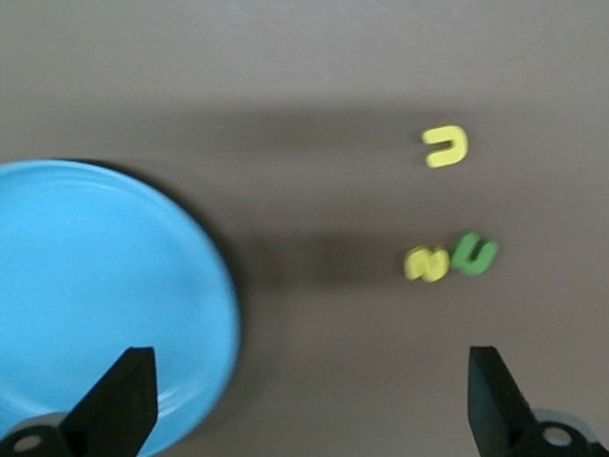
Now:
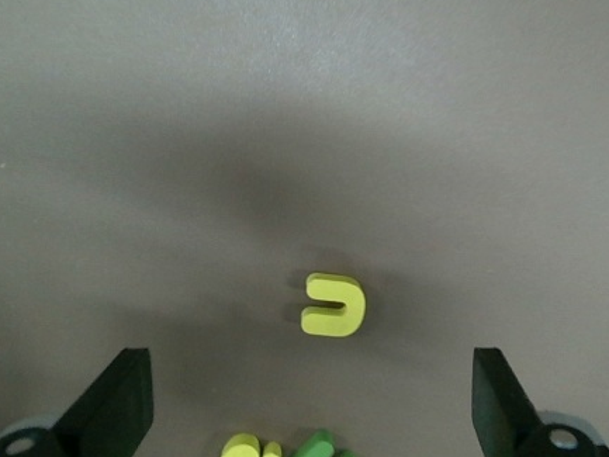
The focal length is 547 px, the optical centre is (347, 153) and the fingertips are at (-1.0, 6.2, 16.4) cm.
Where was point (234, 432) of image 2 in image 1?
[409, 248]
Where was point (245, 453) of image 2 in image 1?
[423, 254]
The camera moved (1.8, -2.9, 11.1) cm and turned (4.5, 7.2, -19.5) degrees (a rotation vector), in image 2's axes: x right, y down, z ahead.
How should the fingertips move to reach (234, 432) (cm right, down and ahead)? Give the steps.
Match in image 1: (409, 248)
Lens distortion: small
Corrected for the turn = (409, 248) rotated by (-4.5, -7.2, 19.5) degrees = (299, 296)
Parallax in y = 296 − 432 = -136 px
Pixels from centre = 296 − 153 = 143 px
Depth = (focal length × move down − pixels from centre × move ahead) / parallax = (547 × (-2.9) − 143 × 11.1) / (-136) = (-1586.3 − 1587.3) / (-136) = -3173.6 / (-136) = 23.3 cm
Right of the camera = (x − centre x) × depth / focal length = (234 − 347) × 23.3 / 547 = -4.8 cm
Down from the camera = (y − centre y) × depth / focal length = (432 − 153) × 23.3 / 547 = 11.9 cm
Offset = (right, down, depth) − fingertips = (-4.8, 11.9, 23.3) − (-1.0, 6.2, 16.4) = (-3.8, 5.7, 6.9) cm
If I closed now, would that point be between the fingertips? no
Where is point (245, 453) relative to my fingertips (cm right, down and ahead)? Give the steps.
Match in image 1: (423, 254)
Lens distortion: small
Corrected for the turn = (423, 254) rotated by (-4.5, -7.2, 19.5) degrees = (310, 306)
Parallax in y = 306 − 453 = -147 px
Pixels from centre = 306 − 153 = 153 px
Depth = (focal length × move down − pixels from centre × move ahead) / parallax = (547 × (-2.9) − 153 × 11.1) / (-147) = (-1586.3 − 1698.3) / (-147) = -3284.6 / (-147) = 22.3 cm
Right of the camera = (x − centre x) × depth / focal length = (245 − 347) × 22.3 / 547 = -4.2 cm
Down from the camera = (y − centre y) × depth / focal length = (453 − 153) × 22.3 / 547 = 12.2 cm
Offset = (right, down, depth) − fingertips = (-4.2, 12.2, 22.3) − (-1.0, 6.2, 16.4) = (-3.2, 6.0, 5.9) cm
If I closed now, would that point be between the fingertips? no
